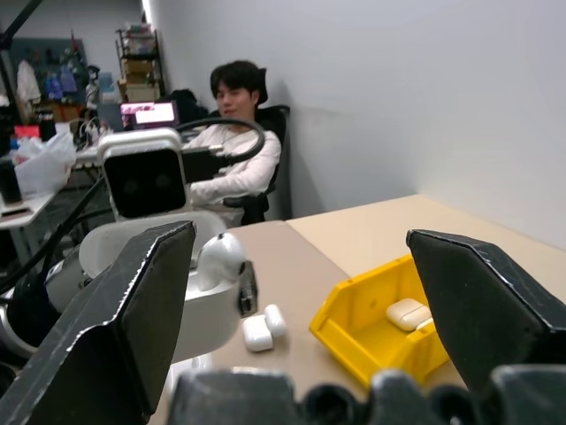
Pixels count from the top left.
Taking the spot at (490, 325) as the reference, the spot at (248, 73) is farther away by 121 cm.
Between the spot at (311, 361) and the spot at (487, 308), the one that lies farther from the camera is the spot at (311, 361).
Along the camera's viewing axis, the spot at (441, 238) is 9 cm out.
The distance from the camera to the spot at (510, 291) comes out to 6 cm.
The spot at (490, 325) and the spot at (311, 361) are 34 cm apart.
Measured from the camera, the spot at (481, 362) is 7 cm away.
